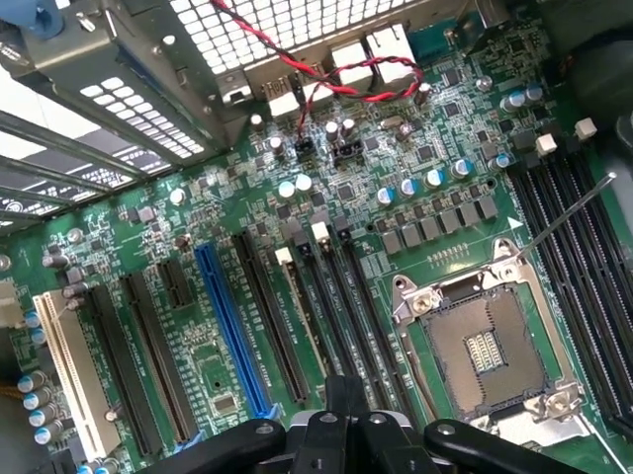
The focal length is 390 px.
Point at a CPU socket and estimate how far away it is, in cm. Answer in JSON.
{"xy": [486, 345], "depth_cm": 19.9}
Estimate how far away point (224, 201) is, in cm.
20.5
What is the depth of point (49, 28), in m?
0.092
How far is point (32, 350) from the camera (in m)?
0.204
